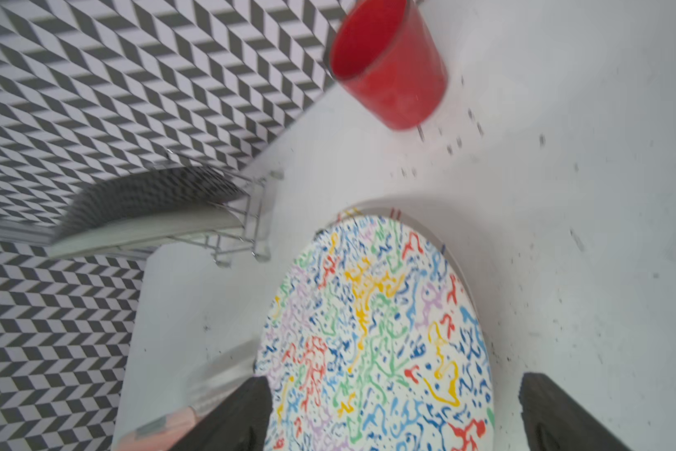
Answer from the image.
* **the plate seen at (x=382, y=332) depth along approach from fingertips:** 0.09 metres.
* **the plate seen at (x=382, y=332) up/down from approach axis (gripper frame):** Down 0.08 metres.
